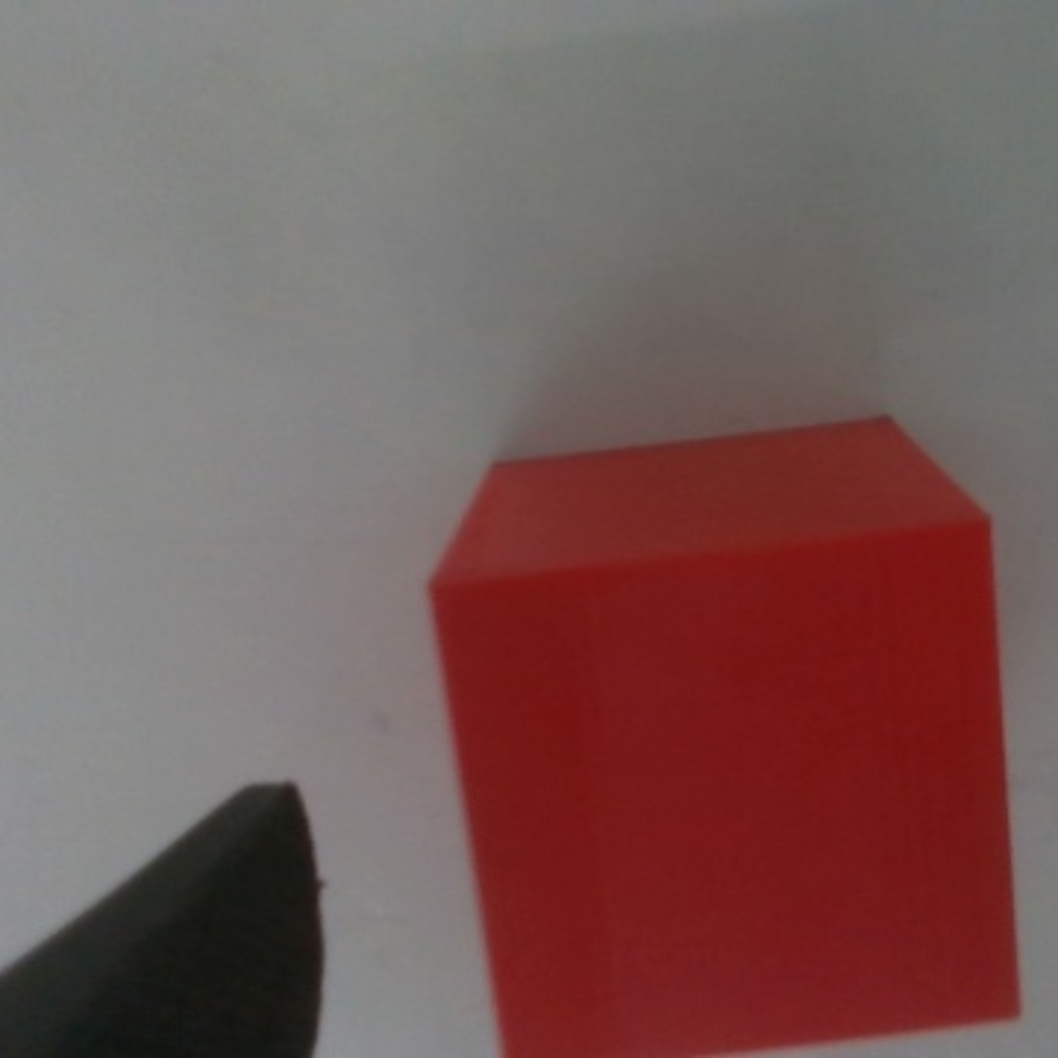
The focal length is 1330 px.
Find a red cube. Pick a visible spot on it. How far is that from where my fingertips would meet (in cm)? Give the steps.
Where the fingertips would meet: pixel (734, 876), depth ≈ 11.9 cm
Red cube: pixel (727, 733), depth ≈ 12.2 cm
Ahead = object depth - fingertip depth = 12.2 - 11.9 = 0.3 cm
Right of the fingertips ≈ -0.1 cm
Down from the fingertips ≈ -1.2 cm
Total distance = √(ahead² + right² + down²) = √(0.3² + (-0.1)² + (-1.2)²) = 1.2 cm
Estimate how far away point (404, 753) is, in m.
0.17
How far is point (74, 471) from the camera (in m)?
0.16
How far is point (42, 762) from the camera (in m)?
0.17
